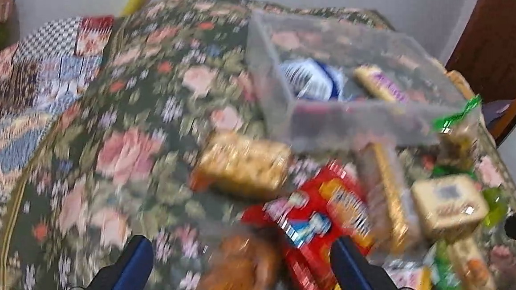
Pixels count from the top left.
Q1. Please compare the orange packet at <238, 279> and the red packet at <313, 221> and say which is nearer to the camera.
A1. orange packet

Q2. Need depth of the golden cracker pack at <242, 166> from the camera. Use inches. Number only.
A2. 8.7

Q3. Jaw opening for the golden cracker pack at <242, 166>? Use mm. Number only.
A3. 53

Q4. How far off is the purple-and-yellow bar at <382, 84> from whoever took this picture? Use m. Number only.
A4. 0.315

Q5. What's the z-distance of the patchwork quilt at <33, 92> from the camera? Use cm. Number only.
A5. 57.7

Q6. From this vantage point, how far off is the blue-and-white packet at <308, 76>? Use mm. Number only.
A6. 258

